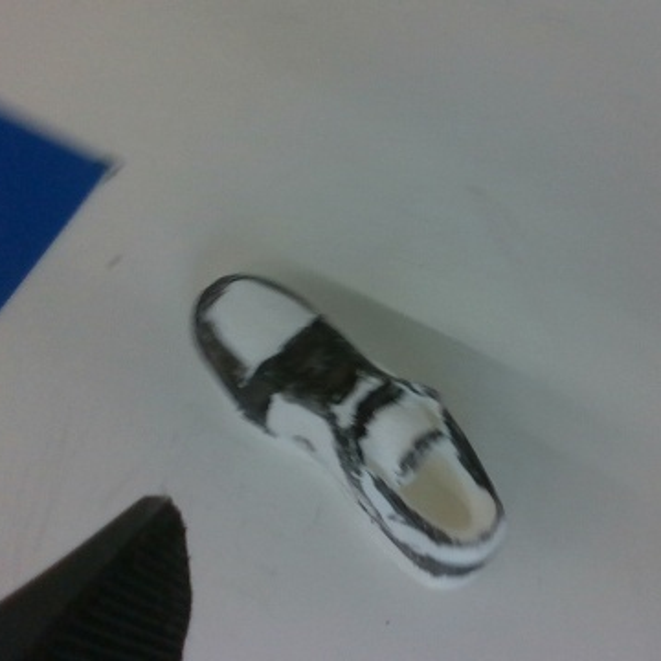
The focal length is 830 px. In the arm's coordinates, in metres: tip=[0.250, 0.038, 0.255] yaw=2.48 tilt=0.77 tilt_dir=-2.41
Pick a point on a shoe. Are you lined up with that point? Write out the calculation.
Shoe: at (346, 423)
Going straight down, the gripper lands at: (312, 631)
Error right in the picture ≈ 0.005 m
Error up in the picture ≈ 0.072 m
Picture right, in the arm's axes = (cos(yaw), sin(yaw)) = (cos(2.48), sin(2.48)) = (-0.789, 0.614)
Picture up, in the arm's axes = (-sin(yaw), cos(yaw)) = (-0.614, -0.789)
Move = error right · picture right + error up · picture up = 0.005 · (-0.789, 0.614) + 0.072 · (-0.614, -0.789) = (-0.048, -0.054) m
New position = tip + move = (0.250, 0.038) + (-0.048, -0.054) = (0.202, -0.016) m
Length of the move = √((-0.048)² + (-0.054)²) = 0.072 m
Lined up (within 0.02 m)? 0.072 ≥ 0.02, so no
